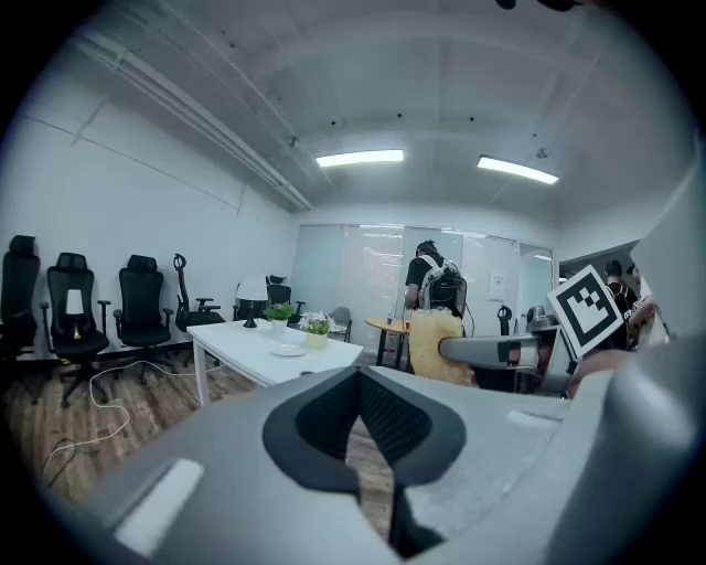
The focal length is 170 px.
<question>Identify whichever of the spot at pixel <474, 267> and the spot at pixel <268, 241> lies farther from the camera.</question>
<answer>the spot at pixel <268, 241></answer>
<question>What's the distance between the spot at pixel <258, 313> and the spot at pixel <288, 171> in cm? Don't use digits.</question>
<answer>two hundred sixty-three centimetres</answer>
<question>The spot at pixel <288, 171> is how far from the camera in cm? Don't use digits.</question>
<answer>two hundred sixty-six centimetres</answer>
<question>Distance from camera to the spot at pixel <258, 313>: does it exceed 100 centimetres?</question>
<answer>yes</answer>
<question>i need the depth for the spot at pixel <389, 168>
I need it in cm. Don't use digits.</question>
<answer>two hundred sixty-four centimetres</answer>
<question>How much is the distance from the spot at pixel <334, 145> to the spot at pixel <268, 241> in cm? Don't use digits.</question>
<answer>two hundred three centimetres</answer>
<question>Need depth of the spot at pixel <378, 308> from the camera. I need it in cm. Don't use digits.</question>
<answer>two hundred seventy-seven centimetres</answer>
